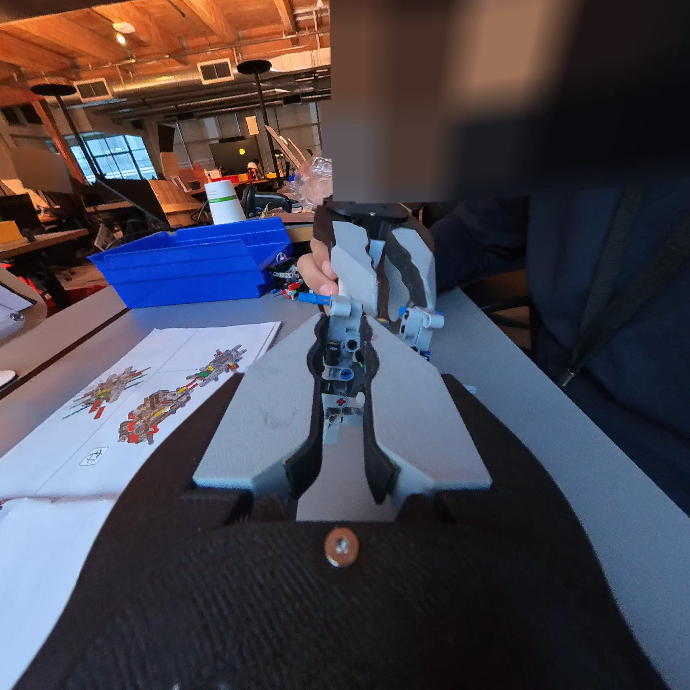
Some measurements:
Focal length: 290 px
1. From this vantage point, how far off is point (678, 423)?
7.7 inches
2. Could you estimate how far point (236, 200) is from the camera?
28.1 inches
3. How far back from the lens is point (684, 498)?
8.0 inches
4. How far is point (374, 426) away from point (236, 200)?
31.1 inches
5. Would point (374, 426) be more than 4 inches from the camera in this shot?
no
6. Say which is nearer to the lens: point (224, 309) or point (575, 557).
point (575, 557)
